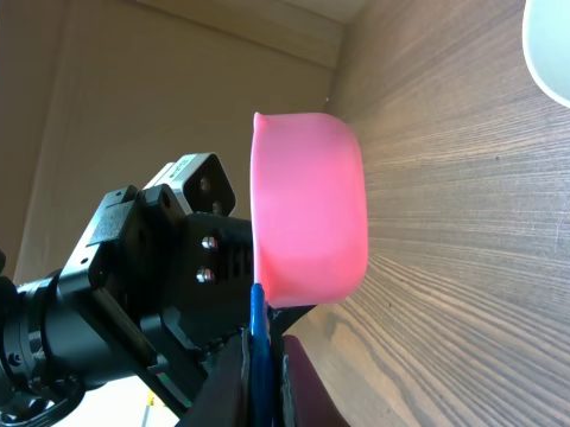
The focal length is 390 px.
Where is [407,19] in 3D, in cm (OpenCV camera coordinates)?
(18.7, -29.7, 59.4)

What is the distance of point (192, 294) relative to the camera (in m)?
0.14

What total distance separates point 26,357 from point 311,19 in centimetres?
88.6

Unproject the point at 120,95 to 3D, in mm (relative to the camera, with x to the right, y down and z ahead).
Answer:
(-349, -251, 795)

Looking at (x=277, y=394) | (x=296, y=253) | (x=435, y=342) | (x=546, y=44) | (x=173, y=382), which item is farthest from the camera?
(x=435, y=342)

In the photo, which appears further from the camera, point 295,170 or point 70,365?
point 70,365

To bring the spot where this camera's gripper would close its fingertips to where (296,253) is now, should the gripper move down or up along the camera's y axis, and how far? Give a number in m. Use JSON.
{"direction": "up", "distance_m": 0.023}

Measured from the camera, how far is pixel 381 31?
2.258ft

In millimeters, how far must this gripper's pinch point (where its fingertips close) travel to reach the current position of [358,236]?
45

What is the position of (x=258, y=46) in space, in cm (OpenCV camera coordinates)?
(-6.0, -37.0, 84.8)

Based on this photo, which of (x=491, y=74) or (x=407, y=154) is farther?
(x=407, y=154)

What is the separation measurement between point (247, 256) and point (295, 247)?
61 mm

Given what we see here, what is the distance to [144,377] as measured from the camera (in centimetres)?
15.4

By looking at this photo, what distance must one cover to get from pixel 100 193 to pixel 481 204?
72.4cm

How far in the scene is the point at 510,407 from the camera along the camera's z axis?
28.3 cm

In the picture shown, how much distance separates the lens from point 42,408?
175mm

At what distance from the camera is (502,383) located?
293 mm

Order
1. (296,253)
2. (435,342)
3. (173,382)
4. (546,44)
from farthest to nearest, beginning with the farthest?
(435,342), (546,44), (173,382), (296,253)

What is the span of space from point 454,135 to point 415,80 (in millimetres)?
147

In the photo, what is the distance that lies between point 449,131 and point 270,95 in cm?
51.1

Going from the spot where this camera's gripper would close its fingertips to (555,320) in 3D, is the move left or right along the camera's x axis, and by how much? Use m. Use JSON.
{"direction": "right", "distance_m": 0.187}

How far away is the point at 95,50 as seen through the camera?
30.72 inches

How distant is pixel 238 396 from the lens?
0.208ft

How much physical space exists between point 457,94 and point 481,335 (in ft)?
0.84

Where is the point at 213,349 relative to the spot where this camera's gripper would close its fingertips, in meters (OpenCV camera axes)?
(-0.024, 0.019, 0.057)

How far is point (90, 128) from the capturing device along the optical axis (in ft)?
2.59

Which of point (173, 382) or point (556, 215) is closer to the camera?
point (173, 382)
